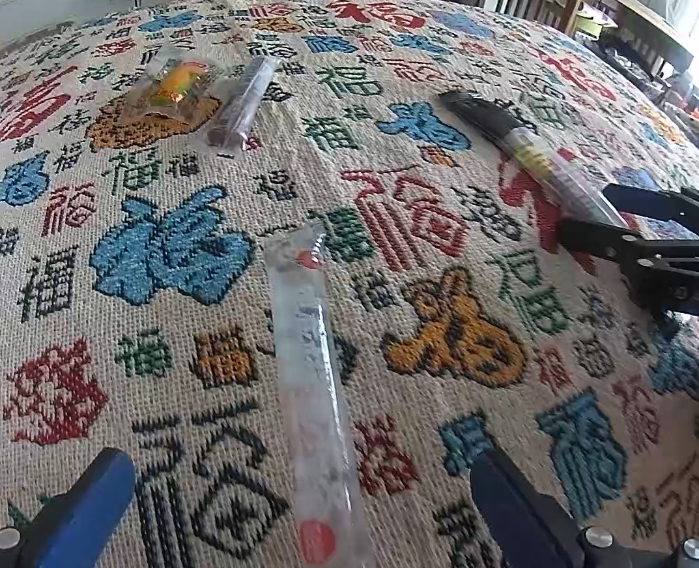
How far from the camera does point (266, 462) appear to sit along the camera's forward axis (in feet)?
0.393

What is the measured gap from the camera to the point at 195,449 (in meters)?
0.118

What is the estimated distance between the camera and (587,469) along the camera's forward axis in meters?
0.131

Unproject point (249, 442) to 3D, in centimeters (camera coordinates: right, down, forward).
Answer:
(-3.3, 5.2, 12.3)

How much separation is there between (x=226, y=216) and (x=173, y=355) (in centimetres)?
7.2

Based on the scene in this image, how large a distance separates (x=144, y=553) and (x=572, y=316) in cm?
20.5

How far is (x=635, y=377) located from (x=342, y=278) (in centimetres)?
15.6

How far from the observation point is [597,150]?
0.964ft

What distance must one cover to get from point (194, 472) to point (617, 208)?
0.987ft

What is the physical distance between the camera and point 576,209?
0.715 ft

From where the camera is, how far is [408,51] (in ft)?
1.111

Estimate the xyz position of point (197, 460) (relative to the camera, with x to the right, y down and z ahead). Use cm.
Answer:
(-4.9, 5.8, 11.6)

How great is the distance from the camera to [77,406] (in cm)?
11.8

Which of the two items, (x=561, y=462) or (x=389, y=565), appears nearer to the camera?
(x=389, y=565)

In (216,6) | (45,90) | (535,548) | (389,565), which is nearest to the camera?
(535,548)

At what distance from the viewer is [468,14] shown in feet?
1.630

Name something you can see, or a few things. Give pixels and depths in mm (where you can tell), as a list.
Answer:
- dark stick (244,103): 222 mm
- clear snack stick (324,429)
- patterned cloth (425,201): 202 mm
- orange snack packet (174,90): 218 mm

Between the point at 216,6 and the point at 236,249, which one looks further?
the point at 216,6
